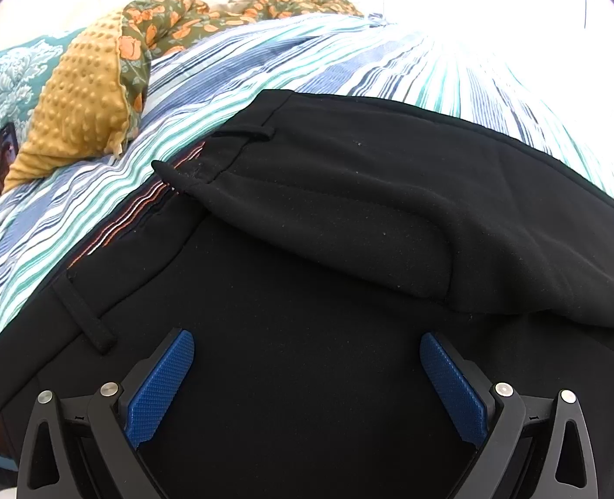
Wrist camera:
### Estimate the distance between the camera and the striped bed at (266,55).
0.343 metres

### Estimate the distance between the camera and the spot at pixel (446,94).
0.248 metres

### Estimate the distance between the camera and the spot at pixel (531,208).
0.122 metres

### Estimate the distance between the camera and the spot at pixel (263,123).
0.178 metres

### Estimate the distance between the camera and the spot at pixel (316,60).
0.332 metres

